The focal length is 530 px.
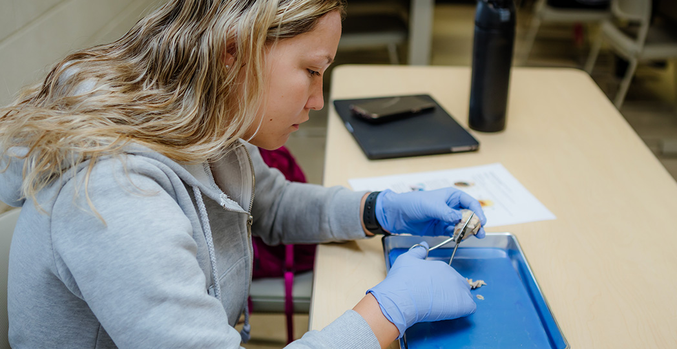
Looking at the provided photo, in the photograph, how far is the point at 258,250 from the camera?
3.57ft

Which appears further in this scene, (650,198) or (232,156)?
(650,198)

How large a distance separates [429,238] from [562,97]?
2.74ft

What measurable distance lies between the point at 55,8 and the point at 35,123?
860 mm

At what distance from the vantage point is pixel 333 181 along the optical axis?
3.53 feet

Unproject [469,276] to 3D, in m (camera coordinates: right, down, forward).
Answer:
(0.20, 0.15, 0.80)

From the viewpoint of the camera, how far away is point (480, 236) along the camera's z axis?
32.9 inches

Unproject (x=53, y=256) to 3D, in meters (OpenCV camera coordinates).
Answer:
(-0.31, 0.09, 0.58)

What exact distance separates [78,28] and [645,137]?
2657 mm

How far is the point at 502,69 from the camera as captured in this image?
122cm

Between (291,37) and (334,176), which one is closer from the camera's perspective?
(291,37)

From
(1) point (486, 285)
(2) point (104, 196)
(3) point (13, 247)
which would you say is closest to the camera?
(2) point (104, 196)

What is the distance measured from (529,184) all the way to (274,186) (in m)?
0.51

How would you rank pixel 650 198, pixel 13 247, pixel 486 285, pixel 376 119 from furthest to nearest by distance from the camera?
pixel 376 119 > pixel 650 198 > pixel 486 285 > pixel 13 247

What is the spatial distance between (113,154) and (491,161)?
2.69 ft

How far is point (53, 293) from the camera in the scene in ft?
2.03

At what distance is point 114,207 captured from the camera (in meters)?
0.55

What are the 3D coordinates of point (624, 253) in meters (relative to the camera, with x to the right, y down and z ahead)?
(0.46, 0.13, 0.85)

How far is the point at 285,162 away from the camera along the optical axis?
4.09 feet

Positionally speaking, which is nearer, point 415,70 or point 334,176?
point 334,176

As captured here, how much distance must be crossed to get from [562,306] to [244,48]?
56 cm

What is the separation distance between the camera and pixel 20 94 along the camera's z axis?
745 millimetres

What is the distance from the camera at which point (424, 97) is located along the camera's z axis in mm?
1428
